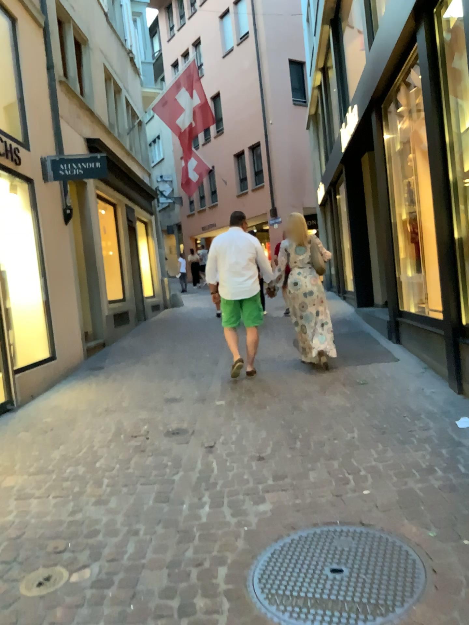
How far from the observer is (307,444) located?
3.51 meters

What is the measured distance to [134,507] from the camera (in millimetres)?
2877

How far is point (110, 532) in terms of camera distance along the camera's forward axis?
2643 mm

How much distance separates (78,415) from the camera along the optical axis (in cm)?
469

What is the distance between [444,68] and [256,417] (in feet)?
10.3

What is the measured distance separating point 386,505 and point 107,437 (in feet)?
7.47

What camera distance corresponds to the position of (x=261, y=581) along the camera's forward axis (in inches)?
82.8

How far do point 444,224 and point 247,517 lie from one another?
2.71 m

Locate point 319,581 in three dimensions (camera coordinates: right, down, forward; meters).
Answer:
(0.34, 1.09, 2.08)

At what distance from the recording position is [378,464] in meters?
3.05

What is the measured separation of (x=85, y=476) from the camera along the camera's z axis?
335 centimetres

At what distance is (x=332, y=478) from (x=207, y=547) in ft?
2.84

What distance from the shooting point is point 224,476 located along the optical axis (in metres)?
3.17

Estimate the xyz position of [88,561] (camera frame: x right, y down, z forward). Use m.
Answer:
(-0.67, 1.17, 2.40)

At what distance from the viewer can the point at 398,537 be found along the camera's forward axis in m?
2.30

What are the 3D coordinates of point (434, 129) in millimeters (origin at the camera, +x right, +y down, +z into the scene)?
(1579, -1383, 4109)
